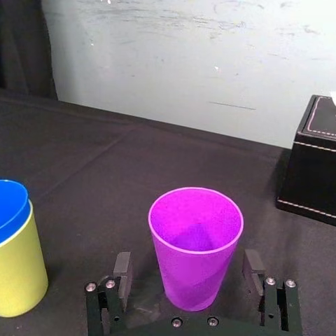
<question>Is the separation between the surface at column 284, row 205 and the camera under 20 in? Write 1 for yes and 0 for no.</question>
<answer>1</answer>
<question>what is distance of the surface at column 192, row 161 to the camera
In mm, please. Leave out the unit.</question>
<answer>398</answer>
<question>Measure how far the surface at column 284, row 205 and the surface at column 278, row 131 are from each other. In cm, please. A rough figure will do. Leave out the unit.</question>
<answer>43</answer>
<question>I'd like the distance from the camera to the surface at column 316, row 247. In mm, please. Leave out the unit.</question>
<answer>264</answer>
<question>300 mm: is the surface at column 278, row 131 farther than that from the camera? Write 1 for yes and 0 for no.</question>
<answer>1</answer>
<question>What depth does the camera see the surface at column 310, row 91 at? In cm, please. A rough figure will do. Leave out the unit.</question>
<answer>60</answer>
